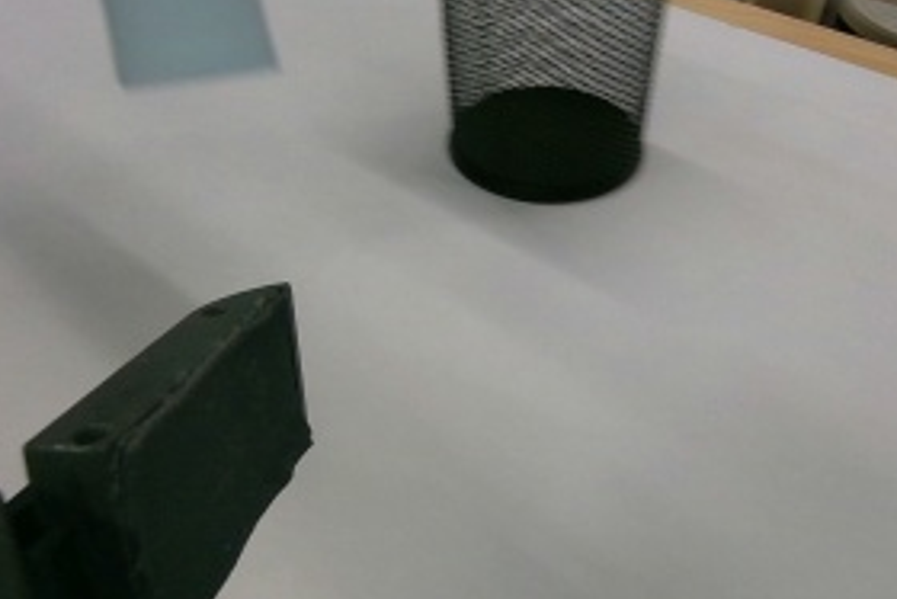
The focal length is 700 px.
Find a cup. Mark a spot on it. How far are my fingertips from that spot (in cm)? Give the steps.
Where the fingertips would meet: pixel (604, 322), depth ≈ 11.2 cm
Cup: pixel (562, 43), depth ≈ 22.9 cm
Forward = object depth - fingertip depth = 22.9 - 11.2 = 11.7 cm
Right of the fingertips ≈ -0.4 cm
Down from the fingertips ≈ -8.3 cm
Total distance = √(forward² + right² + down²) = √(11.7² + (-0.4)² + (-8.3)²) = 14.4 cm
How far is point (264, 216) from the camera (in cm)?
25.5
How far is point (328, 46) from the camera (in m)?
0.362
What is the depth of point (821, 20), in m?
1.917
